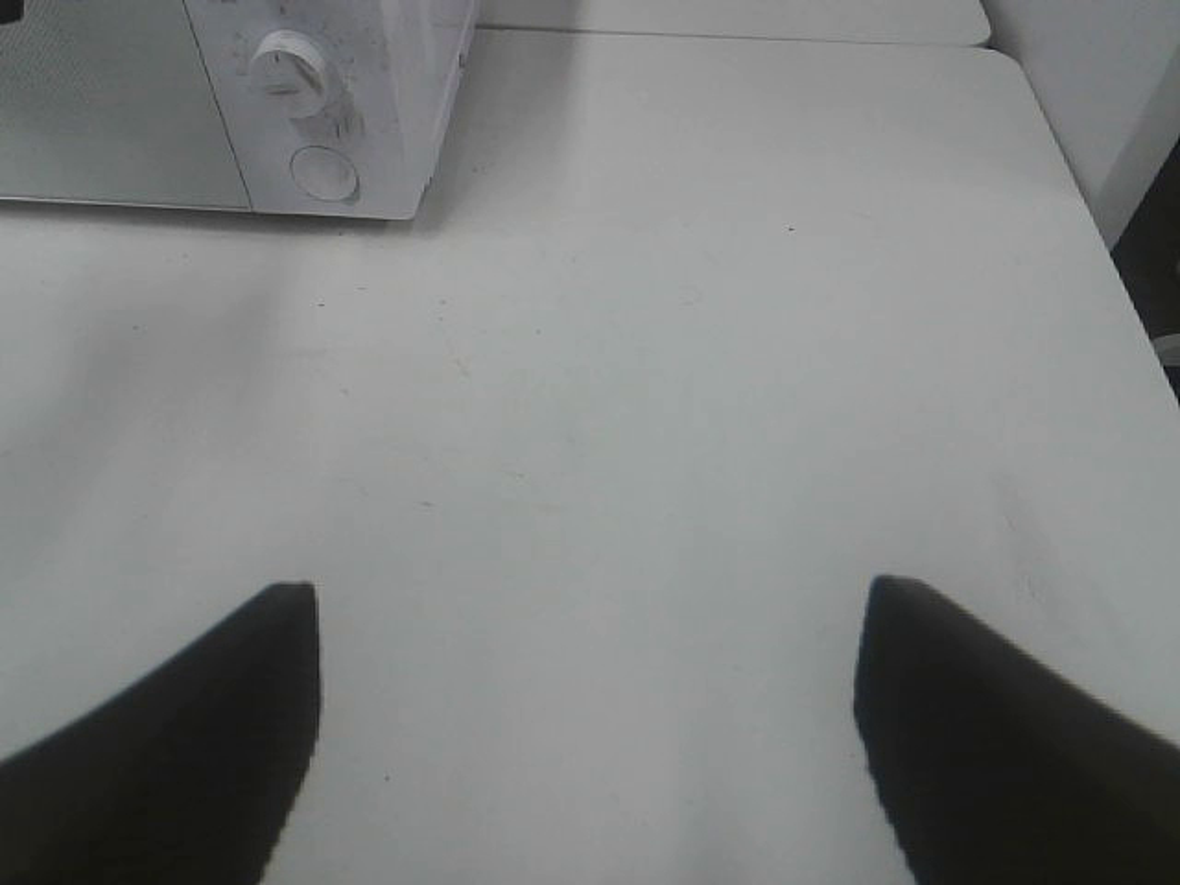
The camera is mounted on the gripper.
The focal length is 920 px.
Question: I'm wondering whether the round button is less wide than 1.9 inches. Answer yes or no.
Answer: yes

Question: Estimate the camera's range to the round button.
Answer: 19.6 inches

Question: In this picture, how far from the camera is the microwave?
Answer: 18.5 inches

